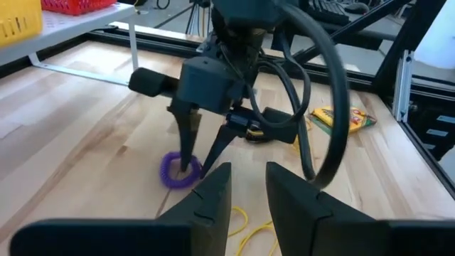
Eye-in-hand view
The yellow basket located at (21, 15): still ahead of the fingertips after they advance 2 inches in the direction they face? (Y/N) Y
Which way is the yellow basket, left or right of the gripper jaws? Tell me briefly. Measured against the claw, the yellow basket lies left.
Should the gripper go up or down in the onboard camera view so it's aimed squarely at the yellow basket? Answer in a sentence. In this camera frame, the fingers aim at the yellow basket once they move up.
